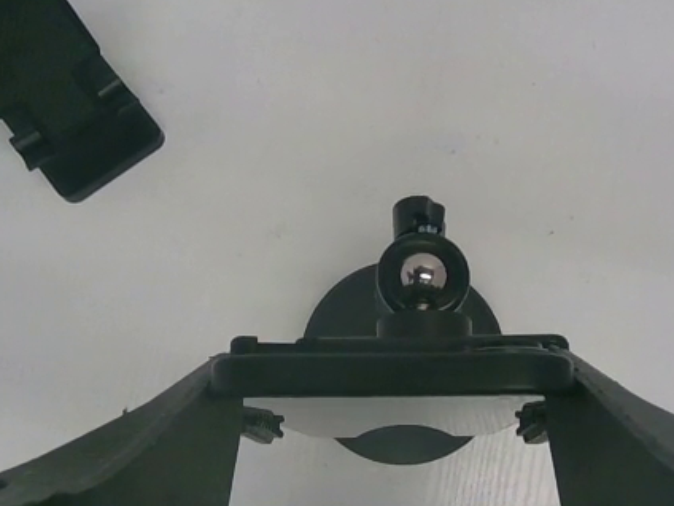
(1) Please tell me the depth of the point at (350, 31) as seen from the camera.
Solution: It's roughly 412 mm from the lens.
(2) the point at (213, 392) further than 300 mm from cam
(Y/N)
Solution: N
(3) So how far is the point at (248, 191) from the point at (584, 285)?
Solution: Roughly 206 mm in a straight line.
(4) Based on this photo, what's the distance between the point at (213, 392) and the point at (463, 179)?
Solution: Looks like 282 mm.
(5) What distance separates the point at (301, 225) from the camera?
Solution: Maybe 371 mm.
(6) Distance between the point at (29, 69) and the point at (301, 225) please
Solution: I'd say 158 mm.
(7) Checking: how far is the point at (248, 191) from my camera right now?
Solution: It's about 380 mm away.
